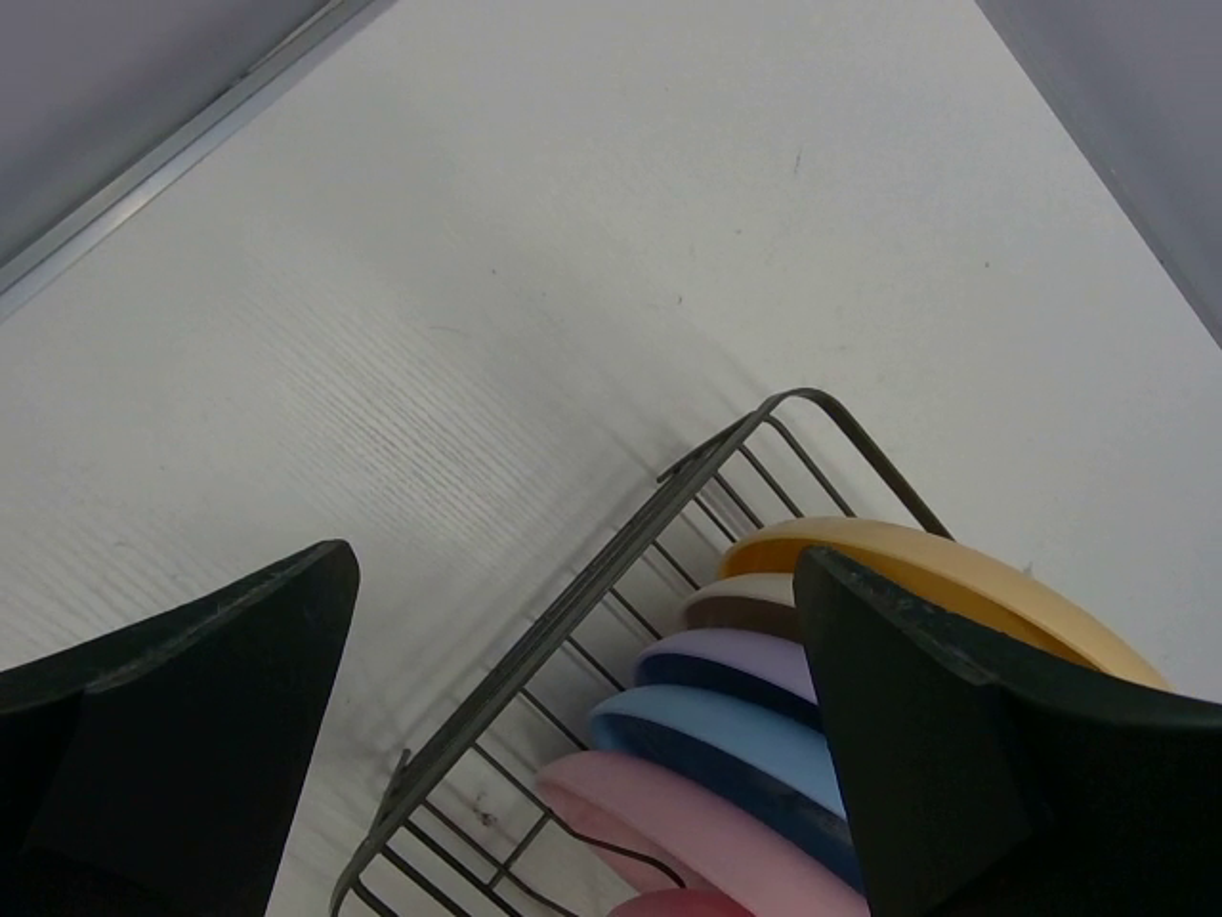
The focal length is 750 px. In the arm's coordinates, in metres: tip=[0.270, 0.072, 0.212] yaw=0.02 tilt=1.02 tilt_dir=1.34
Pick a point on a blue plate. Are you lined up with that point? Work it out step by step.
Blue plate: at (766, 763)
Spot straight below the gripper: (423, 544)
Offset right in the picture ≈ 0.074 m
Offset up in the picture ≈ -0.060 m
Picture right, in the arm's axes = (cos(yaw), sin(yaw)) = (cos(0.02), sin(0.02)) = (1.000, 0.020)
Picture up, in the arm's axes = (-sin(yaw), cos(yaw)) = (-0.020, 1.000)
Move = offset right × picture right + offset up × picture up = 0.074 × (1.000, 0.020) + (-0.060) × (-0.020, 1.000) = (0.075, -0.059) m
New position = tip + move = (0.270, 0.072) + (0.075, -0.059) = (0.345, 0.013) m
Length of the move = √(0.075² + (-0.059)²) = 0.095 m
Lined up (within 0.02 m)? 0.095 ≥ 0.02, so no
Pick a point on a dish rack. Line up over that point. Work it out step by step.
Dish rack: at (739, 478)
Spot straight below the gripper: (423, 544)
Offset right in the picture ≈ 0.163 m
Offset up in the picture ≈ 0.034 m
Picture right, in the arm's axes = (cos(yaw), sin(yaw)) = (cos(0.02), sin(0.02)) = (1.000, 0.020)
Picture up, in the arm's axes = (-sin(yaw), cos(yaw)) = (-0.020, 1.000)
Move = offset right × picture right + offset up × picture up = 0.163 × (1.000, 0.020) + 0.034 × (-0.020, 1.000) = (0.162, 0.037) m
New position = tip + move = (0.270, 0.072) + (0.162, 0.037) = (0.432, 0.109) m
Length of the move = √(0.162² + 0.037²) = 0.166 m
Lined up to begin with (within 0.02 m)? 0.166 ≥ 0.02, so no
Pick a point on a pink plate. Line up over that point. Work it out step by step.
Pink plate: at (621, 801)
Spot straight below the gripper: (423, 544)
Offset right in the picture ≈ 0.042 m
Offset up in the picture ≈ -0.077 m
Picture right, in the arm's axes = (cos(yaw), sin(yaw)) = (cos(0.02), sin(0.02)) = (1.000, 0.020)
Picture up, in the arm's axes = (-sin(yaw), cos(yaw)) = (-0.020, 1.000)
Move = offset right × picture right + offset up × picture up = 0.042 × (1.000, 0.020) + (-0.077) × (-0.020, 1.000) = (0.044, -0.076) m
New position = tip + move = (0.270, 0.072) + (0.044, -0.076) = (0.314, -0.004) m
Length of the move = √(0.044² + (-0.076)²) = 0.088 m
Lined up to begin with (within 0.02 m)? 0.088 ≥ 0.02, so no
